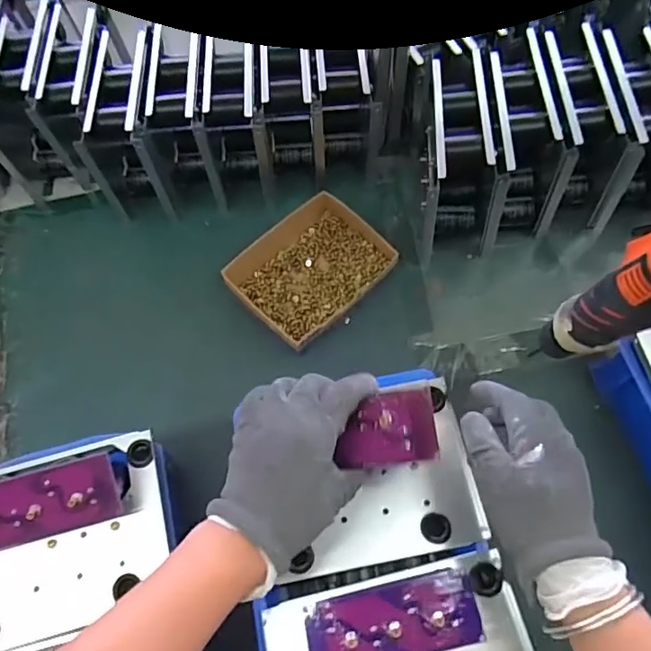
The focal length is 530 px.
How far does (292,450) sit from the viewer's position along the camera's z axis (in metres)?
0.34

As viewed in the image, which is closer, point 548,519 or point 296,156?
point 548,519

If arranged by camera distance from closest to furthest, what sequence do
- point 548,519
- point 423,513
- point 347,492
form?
point 548,519 < point 347,492 < point 423,513

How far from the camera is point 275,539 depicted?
0.33 meters

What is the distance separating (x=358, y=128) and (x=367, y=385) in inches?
17.35

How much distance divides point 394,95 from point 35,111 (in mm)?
425

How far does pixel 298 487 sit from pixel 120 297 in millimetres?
433

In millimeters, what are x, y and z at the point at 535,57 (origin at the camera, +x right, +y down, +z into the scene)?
(236, -301, 594)

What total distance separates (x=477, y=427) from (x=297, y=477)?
139mm

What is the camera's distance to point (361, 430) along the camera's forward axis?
1.270ft

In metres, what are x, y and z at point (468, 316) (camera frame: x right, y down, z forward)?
(0.195, -0.013, 0.725)

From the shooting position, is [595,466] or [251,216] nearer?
[595,466]

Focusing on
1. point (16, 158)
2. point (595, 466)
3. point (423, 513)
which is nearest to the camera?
point (423, 513)

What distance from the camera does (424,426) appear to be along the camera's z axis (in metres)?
0.38

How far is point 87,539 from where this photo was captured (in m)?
0.47

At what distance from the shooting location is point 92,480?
450mm

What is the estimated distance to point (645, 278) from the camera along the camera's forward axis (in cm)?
28.3

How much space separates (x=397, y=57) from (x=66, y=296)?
49.2 cm

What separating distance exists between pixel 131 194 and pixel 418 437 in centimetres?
52.6

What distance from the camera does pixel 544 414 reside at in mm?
383

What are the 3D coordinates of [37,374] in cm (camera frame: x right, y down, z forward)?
(-34.3, 5.8, 62.9)

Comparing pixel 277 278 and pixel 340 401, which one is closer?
pixel 340 401

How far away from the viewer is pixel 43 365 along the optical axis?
2.076 feet
